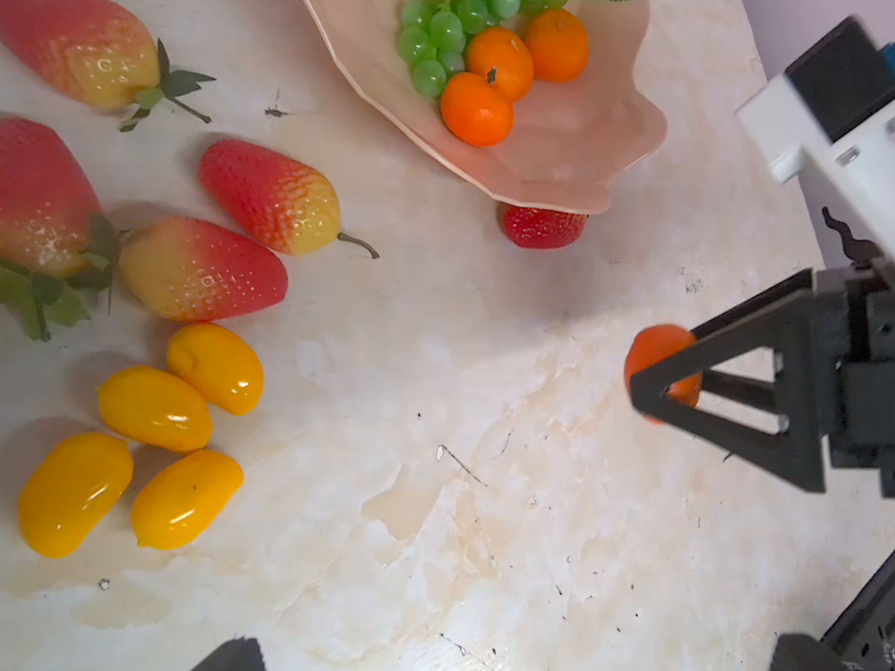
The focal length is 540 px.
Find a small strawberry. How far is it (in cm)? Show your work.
Location: (197, 272)
Edge pixels: (194, 321), (213, 224)
Size in the image = sqrt((213 - 194)^2 + (321 - 224)^2) = 99 px
Real size: about 3.6 cm
Distance from the camera = focal length * real size / size in the image = 540 * 3.6 / 99 = 19.6 cm
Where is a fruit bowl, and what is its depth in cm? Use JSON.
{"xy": [587, 125], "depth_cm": 35.2}
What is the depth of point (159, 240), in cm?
19.8
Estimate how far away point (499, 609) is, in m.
0.280
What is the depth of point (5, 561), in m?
0.177
